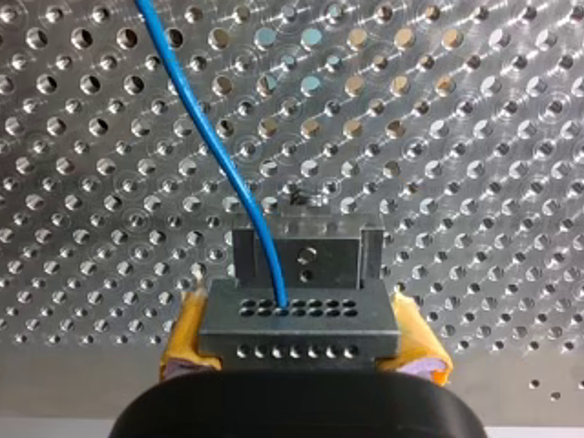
Estimate depth: the point at <537, 212>. [mm] Number only.
279
Estimate the distance from the camera to the point at <449, 126>. [mm] Number only.
259
Tell me: the point at <316, 66> or the point at <0, 281>, which is nearer the camera?
point at <316, 66>
120 millimeters — is the point at <13, 81> closer than that to the camera? Return a boolean.
false
Could you check if the point at <302, 145> is closer to the camera than 400 millimeters? Return a boolean.
true
